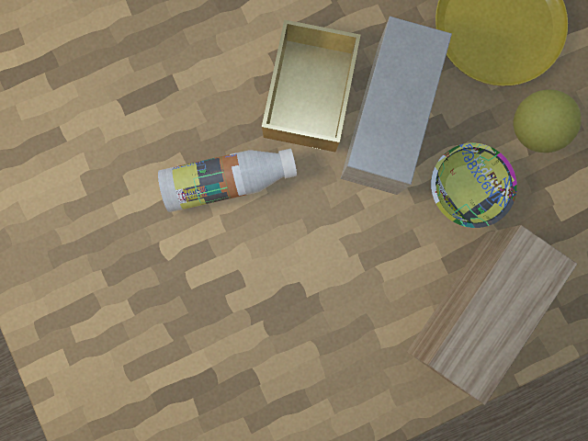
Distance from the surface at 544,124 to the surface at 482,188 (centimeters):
9.3
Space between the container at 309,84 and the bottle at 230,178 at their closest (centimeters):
1.1
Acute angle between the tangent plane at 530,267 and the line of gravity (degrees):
90
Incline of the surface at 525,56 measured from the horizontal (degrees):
0
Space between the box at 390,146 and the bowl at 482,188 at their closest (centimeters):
2.7
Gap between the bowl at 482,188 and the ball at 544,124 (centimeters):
2.3
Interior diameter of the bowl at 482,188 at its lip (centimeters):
8.3
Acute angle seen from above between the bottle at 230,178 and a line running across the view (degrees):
13
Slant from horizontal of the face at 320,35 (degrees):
89
